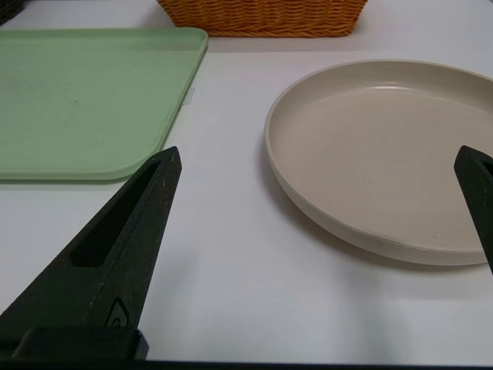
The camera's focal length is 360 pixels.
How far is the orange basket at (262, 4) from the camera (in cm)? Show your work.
Physical size ≈ 24.0 cm
Edge pixels: (160, 4), (364, 4)
Size in the image = 364 - 160 = 204 px
Distance from the camera = focal length * physical size / size in the image = 360 * 24.0 / 204 = 42.4 cm
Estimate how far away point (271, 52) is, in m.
0.421
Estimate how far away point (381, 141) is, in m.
0.279
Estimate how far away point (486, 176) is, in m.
0.107
